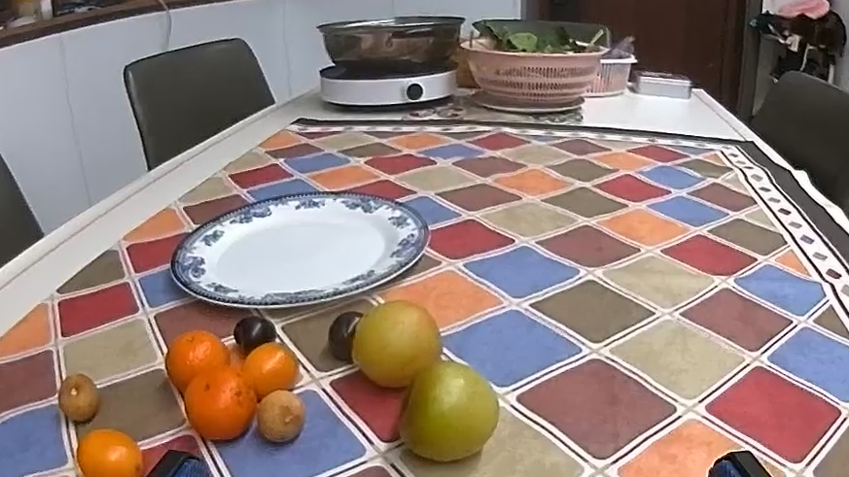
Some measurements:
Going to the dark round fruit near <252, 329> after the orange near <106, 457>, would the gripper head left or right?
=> right
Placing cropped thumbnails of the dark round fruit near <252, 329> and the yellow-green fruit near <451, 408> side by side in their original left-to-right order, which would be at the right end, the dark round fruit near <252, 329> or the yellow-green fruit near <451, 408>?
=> the yellow-green fruit
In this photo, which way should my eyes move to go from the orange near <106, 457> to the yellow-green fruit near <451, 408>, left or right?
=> right
